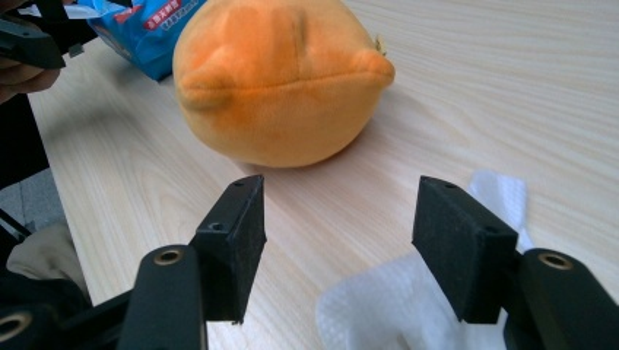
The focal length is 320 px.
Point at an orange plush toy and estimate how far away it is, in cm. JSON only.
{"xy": [285, 73], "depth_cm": 15.4}
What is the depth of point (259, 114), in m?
0.162
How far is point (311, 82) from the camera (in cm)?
15.7
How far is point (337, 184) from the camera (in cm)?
20.8
